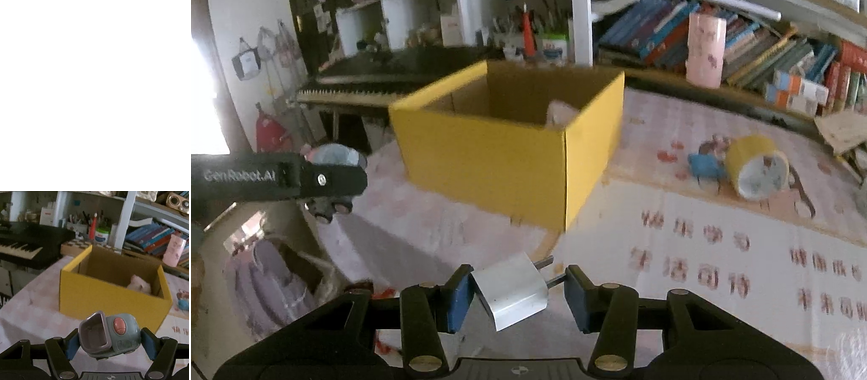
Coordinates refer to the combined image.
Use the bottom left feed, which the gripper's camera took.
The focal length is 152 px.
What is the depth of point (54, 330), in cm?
30.5
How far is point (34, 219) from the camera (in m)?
0.862
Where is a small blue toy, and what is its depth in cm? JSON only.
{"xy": [184, 304], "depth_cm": 49.3}
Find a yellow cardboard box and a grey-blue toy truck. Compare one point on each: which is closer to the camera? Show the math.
Yellow cardboard box: pixel (111, 296), depth ~ 30.0 cm
Grey-blue toy truck: pixel (111, 335), depth ~ 12.2 cm
Compare the depths: 12.2 < 30.0
Answer: grey-blue toy truck
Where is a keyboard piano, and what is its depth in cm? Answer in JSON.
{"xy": [10, 240], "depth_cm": 61.3}
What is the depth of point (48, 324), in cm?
31.4
